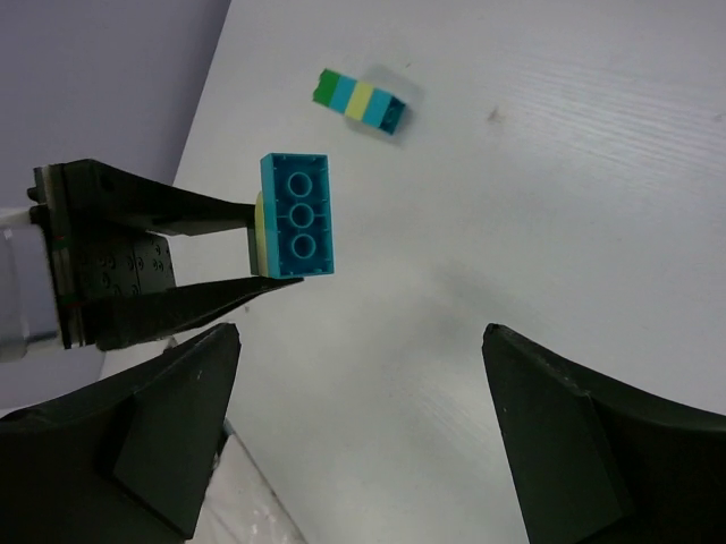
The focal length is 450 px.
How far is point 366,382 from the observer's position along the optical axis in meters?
0.412

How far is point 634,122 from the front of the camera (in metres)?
0.281

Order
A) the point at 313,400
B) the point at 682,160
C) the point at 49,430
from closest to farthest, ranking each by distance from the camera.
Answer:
the point at 49,430 → the point at 682,160 → the point at 313,400

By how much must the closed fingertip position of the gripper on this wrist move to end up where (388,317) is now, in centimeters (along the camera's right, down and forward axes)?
(2.6, 2.2, 25.1)

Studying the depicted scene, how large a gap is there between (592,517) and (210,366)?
95mm

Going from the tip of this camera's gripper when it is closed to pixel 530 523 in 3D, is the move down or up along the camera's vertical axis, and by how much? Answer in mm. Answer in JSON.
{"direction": "down", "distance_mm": 40}

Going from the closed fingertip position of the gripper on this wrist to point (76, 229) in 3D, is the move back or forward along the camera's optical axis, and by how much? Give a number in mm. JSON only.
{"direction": "forward", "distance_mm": 40}

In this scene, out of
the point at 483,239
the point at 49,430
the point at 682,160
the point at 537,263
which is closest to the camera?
the point at 49,430

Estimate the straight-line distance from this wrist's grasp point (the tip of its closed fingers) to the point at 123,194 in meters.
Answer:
0.130

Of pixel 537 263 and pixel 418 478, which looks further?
pixel 418 478

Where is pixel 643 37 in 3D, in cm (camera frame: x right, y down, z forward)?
(18.1, -14.8, 28.1)

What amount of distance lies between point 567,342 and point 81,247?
11.29 inches

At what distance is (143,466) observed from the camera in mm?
86

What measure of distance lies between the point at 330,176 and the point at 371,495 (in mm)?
310

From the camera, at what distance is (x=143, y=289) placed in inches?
9.04

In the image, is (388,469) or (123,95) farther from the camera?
(123,95)

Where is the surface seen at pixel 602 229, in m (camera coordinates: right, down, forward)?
(0.159, -0.027, 0.289)

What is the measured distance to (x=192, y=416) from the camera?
11.0 cm

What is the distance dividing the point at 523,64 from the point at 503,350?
0.935 feet

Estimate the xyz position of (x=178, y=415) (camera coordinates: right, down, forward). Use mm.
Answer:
(-42, 34, 102)

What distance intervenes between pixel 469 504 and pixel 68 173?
336mm

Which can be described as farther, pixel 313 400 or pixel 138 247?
pixel 313 400

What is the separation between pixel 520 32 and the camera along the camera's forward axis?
337 mm

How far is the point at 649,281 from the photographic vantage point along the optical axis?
0.270m

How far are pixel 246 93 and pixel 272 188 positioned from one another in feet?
1.367

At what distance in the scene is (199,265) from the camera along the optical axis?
629mm

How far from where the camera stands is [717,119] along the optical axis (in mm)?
254
